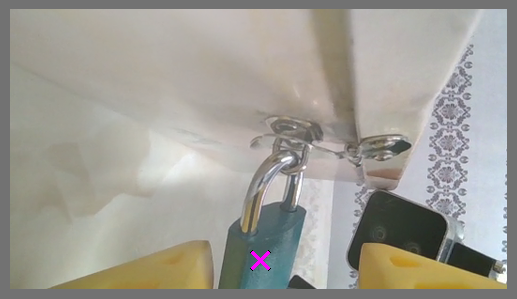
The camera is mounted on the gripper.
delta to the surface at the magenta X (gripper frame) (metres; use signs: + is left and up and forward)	[+0.006, +0.004, -0.004]
